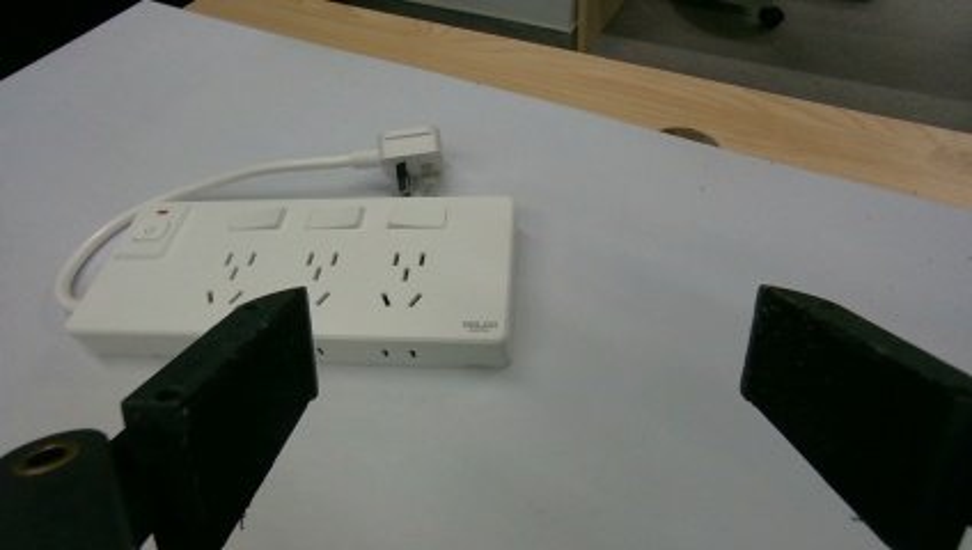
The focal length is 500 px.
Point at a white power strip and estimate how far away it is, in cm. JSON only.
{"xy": [400, 262], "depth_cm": 23.7}
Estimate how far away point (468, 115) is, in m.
0.342
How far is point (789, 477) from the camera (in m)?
0.187
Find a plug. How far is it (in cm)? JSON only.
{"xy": [409, 147], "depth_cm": 27.7}
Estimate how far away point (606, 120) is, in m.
0.324
